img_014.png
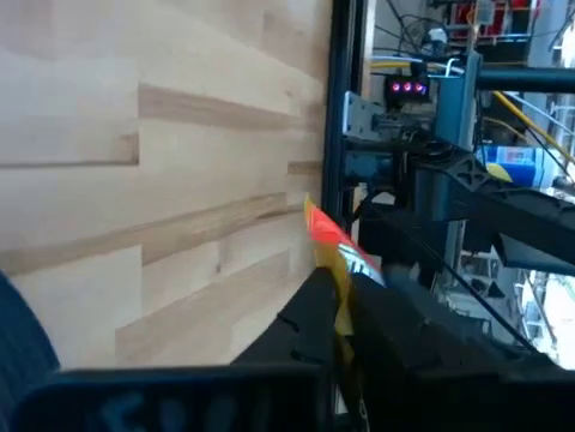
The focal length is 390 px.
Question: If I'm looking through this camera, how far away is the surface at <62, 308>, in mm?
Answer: ~183 mm

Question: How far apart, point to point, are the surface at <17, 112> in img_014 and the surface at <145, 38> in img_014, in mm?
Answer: ~79 mm

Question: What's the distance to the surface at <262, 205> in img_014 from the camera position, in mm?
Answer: ~342 mm

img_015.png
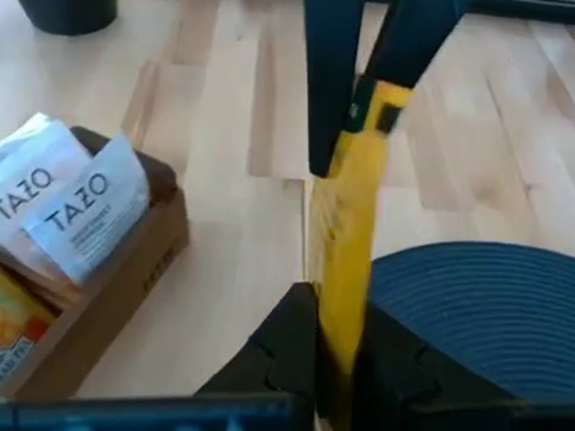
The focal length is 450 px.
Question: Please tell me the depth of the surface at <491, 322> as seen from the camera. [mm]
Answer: ~279 mm

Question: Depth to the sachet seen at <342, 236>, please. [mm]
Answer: ~76 mm

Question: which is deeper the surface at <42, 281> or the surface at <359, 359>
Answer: the surface at <42, 281>

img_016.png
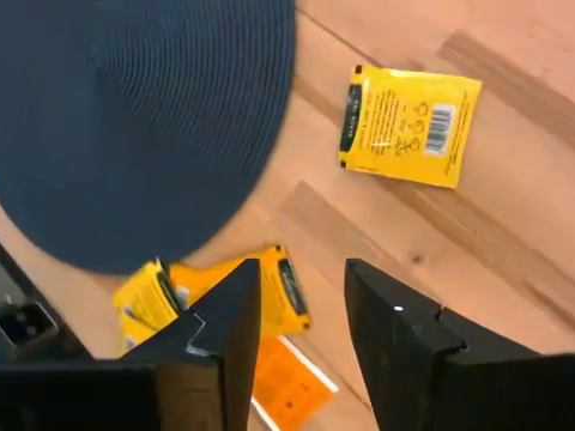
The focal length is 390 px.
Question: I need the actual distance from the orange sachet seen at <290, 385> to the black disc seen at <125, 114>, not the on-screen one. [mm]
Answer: ~259 mm

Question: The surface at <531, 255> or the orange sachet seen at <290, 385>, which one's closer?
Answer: the surface at <531, 255>

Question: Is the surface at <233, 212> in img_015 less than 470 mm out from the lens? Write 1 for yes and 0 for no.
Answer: 1

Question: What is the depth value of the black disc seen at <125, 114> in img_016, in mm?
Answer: ~325 mm

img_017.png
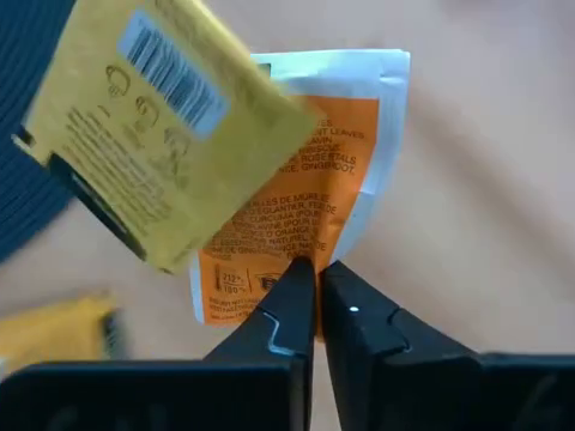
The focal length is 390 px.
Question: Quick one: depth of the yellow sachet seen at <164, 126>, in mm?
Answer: ~96 mm

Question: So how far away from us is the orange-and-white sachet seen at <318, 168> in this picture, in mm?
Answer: ~95 mm

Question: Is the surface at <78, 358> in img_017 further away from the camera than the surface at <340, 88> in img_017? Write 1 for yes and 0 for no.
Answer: 1

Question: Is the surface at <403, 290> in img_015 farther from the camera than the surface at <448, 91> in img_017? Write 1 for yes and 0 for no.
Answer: 1

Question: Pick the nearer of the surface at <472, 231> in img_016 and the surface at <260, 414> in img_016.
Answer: the surface at <472, 231> in img_016

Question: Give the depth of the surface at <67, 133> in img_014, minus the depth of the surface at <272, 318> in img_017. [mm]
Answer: 106 mm

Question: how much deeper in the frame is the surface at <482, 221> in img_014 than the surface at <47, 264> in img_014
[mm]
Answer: ~204 mm

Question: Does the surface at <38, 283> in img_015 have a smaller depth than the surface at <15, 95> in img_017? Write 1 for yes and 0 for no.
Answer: 0

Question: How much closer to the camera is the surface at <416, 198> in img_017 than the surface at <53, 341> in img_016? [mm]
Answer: 181 mm

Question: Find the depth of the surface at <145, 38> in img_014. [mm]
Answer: ~207 mm

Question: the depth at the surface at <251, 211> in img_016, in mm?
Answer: ~294 mm

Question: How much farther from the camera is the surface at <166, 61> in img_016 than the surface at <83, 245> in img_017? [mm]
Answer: 120 mm

